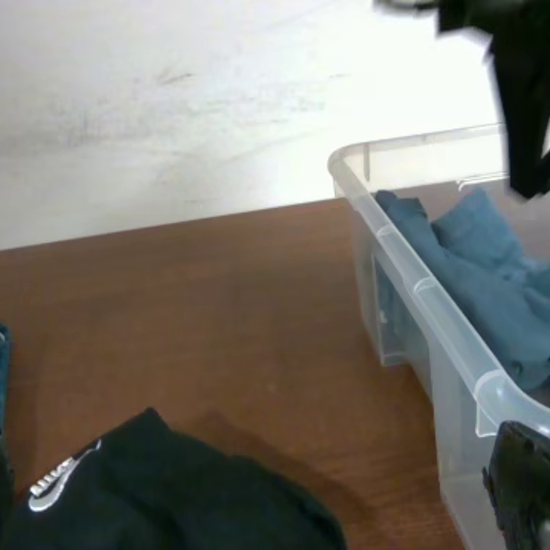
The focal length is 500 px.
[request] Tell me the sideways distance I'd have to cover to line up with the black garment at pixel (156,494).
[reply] 4.7 centimeters to the left
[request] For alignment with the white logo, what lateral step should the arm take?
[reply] 9.7 centimeters to the left
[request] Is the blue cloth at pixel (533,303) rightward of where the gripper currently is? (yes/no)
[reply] Yes
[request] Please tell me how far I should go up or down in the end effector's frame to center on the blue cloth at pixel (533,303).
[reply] 6.9 centimeters down
